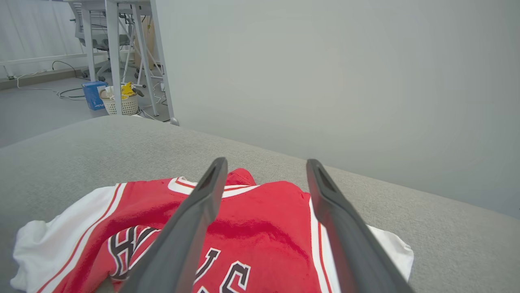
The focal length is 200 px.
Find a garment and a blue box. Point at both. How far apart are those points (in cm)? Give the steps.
Garment: at (266, 254), depth ~ 19.2 cm
Blue box: at (94, 86), depth ~ 149.2 cm
Gap in the image plane ~ 138.8 cm
Depth gap = 149.2 - 19.2 = 130.0 cm
Straight-line distance = sqrt(gap in the image plane**2 + depth gap**2) = sqrt(138.8**2 + 130.0**2) = 190.2 cm
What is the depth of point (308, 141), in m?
0.62
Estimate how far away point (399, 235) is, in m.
0.26
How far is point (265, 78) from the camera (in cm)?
59.6
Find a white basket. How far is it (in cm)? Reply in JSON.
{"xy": [128, 103], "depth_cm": 142.1}
